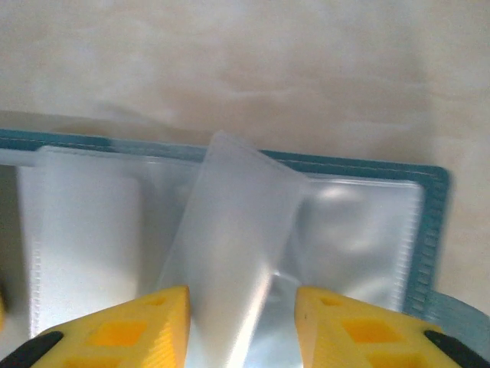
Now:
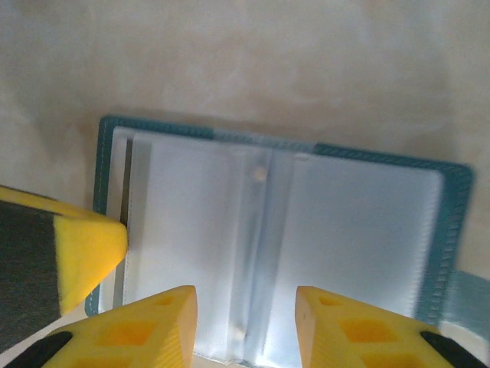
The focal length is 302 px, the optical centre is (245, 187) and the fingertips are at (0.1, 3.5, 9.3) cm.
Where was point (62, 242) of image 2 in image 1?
out of view
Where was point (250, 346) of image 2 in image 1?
out of view
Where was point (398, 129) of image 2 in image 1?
[361, 128]
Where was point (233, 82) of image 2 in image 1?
[136, 69]
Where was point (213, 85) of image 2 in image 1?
[107, 74]
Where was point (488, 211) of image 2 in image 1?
[464, 228]
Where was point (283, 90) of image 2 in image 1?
[207, 78]
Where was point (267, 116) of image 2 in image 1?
[188, 115]
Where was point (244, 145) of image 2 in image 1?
[158, 158]
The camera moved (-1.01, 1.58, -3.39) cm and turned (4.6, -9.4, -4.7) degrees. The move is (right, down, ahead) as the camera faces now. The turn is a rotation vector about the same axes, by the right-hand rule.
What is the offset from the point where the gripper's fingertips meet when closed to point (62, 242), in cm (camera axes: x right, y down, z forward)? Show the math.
Match in image 1: out of view, so can't triangulate
Depth by eye ≈ 10.0 cm
Right of the camera = (x - centre x) · depth / focal length = (62 - 245) · 10.0 / 302 = -6.1 cm
Down from the camera = (y - centre y) · depth / focal length = (242 - 187) · 10.0 / 302 = 1.8 cm
Offset = (right, down, depth) - fingertips = (-6.1, 1.8, 10.0) - (0.1, 3.5, 9.3) = (-6.2, -1.7, 0.7) cm
Would closing now pinch that exact spot? no
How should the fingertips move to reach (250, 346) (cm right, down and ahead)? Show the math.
Match in image 1: out of view, so can't triangulate
Depth by eye ≈ 12.8 cm
Right of the camera = (x - centre x) · depth / focal length = (250 - 245) · 12.8 / 302 = 0.2 cm
Down from the camera = (y - centre y) · depth / focal length = (346 - 187) · 12.8 / 302 = 6.7 cm
Offset = (right, down, depth) - fingertips = (0.2, 6.7, 12.8) - (0.1, 3.5, 9.3) = (0.1, 3.2, 3.5) cm
Would closing now pinch that exact spot? no
